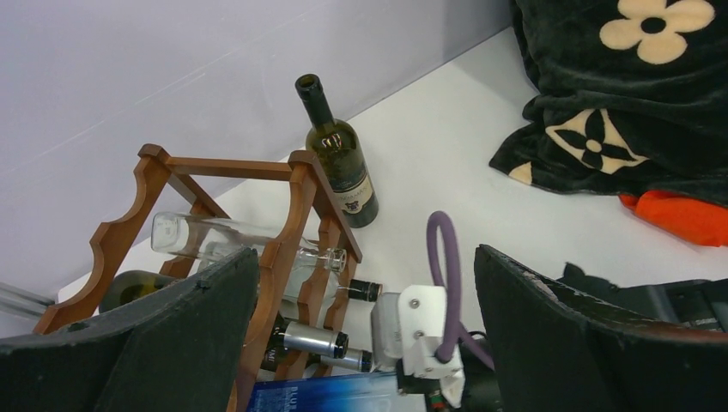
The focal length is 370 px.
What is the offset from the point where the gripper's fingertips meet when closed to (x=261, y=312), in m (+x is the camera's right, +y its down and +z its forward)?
(-0.098, 0.079, 0.192)

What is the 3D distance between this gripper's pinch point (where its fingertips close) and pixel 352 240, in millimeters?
408

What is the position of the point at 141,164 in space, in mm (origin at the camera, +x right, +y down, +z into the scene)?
(-275, -51, 443)

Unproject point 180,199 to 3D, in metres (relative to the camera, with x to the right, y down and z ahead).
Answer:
(-0.368, -0.015, 0.717)

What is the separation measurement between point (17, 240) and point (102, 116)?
10.40 inches

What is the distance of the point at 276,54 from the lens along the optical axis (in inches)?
24.83

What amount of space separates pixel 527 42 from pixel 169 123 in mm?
635

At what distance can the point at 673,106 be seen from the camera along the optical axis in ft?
1.55

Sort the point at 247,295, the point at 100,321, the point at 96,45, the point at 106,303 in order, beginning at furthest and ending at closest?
the point at 96,45 → the point at 106,303 → the point at 247,295 → the point at 100,321

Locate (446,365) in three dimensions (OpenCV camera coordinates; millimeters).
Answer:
(40, 82, 192)

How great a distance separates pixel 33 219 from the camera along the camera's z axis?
589mm

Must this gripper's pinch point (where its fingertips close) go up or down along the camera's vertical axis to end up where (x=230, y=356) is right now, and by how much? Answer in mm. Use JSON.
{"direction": "down", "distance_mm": 29}

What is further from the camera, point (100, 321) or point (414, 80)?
point (414, 80)

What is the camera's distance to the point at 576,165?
591mm

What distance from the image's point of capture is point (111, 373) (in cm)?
6.4

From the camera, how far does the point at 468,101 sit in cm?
76.0

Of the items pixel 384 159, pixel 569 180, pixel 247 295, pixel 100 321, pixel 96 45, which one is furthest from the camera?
pixel 384 159

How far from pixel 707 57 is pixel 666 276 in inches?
11.41

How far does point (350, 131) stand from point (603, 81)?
370 mm

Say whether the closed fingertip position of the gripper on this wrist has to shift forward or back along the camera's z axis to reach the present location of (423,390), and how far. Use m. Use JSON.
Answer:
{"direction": "forward", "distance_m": 0.067}

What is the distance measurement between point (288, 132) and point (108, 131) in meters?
0.30

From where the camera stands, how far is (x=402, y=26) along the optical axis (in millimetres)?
731

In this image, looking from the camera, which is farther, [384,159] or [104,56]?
[384,159]

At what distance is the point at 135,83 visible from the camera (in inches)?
21.37

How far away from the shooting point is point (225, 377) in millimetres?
114

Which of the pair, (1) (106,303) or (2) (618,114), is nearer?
(1) (106,303)

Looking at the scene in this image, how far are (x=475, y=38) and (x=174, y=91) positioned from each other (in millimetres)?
653
